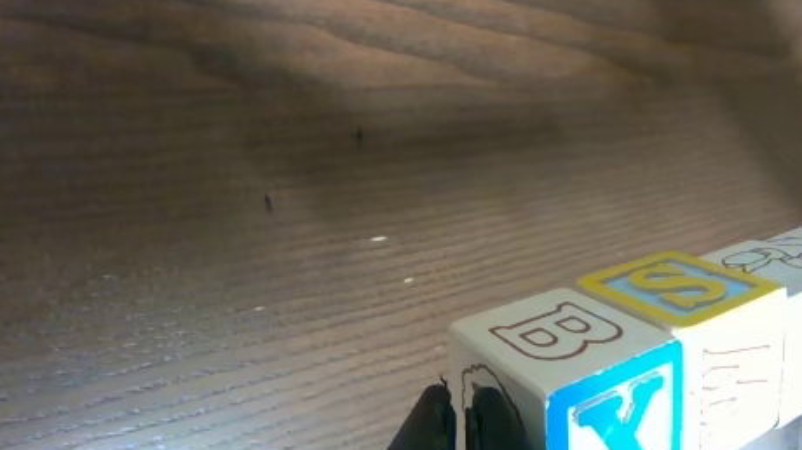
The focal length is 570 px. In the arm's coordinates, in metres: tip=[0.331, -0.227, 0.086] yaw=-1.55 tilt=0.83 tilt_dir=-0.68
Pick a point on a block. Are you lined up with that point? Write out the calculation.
Block: pixel (583, 365)
Spot straight below the gripper: (283, 363)
Offset right in the image ~ 0.012 m
Offset up in the image ~ 0.010 m
Image right, in the arm's axes = (cos(yaw), sin(yaw)) = (cos(-1.55), sin(-1.55)) = (0.021, -1.000)
Image up, in the arm's axes = (-sin(yaw), cos(yaw)) = (1.000, 0.021)
Move = offset right * image right + offset up * image up = 0.012 * (0.021, -1.000) + 0.010 * (1.000, 0.021) = (0.010, -0.012) m
Target = tip + move = (0.331, -0.227) + (0.010, -0.012) = (0.341, -0.239) m
Distance to move = sqrt(0.010**2 + (-0.012)**2) = 0.016 m
Lined up (within 0.02 m)? 0.016 < 0.02, so yes
